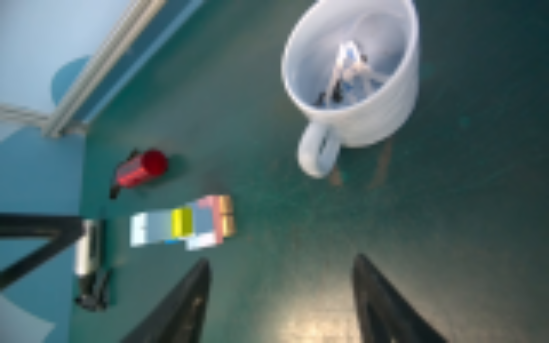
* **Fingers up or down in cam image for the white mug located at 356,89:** up
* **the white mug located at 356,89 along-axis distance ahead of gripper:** 0.143 metres
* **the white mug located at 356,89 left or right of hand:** right
